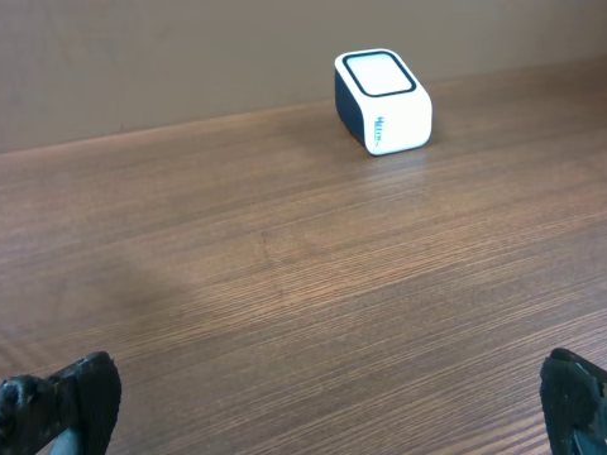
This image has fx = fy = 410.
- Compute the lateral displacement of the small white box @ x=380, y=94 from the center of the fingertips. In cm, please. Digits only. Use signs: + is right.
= 5.3
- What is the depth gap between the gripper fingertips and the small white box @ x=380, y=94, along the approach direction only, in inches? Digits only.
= 16.4
